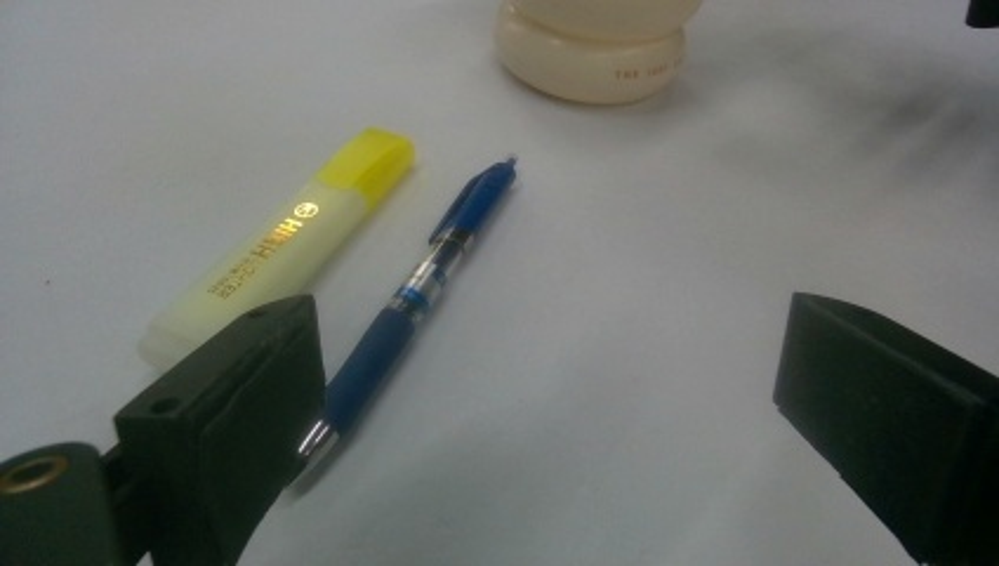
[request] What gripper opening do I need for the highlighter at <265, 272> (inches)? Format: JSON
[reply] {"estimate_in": 0.9}
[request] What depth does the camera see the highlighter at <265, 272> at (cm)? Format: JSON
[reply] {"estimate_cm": 15.4}
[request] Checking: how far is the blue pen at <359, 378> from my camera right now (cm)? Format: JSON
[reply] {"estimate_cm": 14.0}
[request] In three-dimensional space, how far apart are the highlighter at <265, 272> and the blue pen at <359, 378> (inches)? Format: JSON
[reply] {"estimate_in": 1.8}
